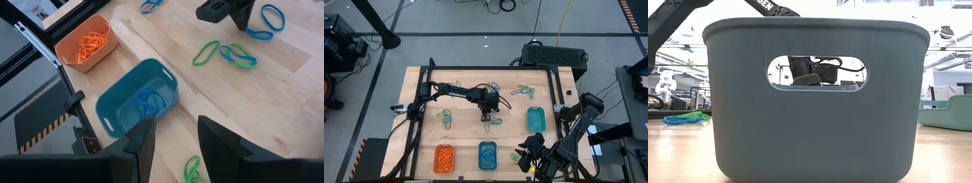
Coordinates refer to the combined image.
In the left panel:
**Question:** Would the gripper still be short of the blue basket seen at [137, 97] after advancing 10 cm in the direction it points?
**Answer:** yep

**Question:** How far forward along the tool axis does the orange basket seen at [86, 40] sit relative to the gripper's fingertips?
**Answer:** approx. 37.9 cm

**Question:** Align with the orange basket seen at [86, 40]: left or right?
**Answer:** left

**Question:** How much up or down, in gripper terms, separates the jaws' aim from the orange basket seen at [86, 40]?
**Answer:** 3.0 cm up

**Question:** Does the hand's line of travel pass the blue basket seen at [137, 97] at a distance of 5 cm or less?
**Answer:** nope

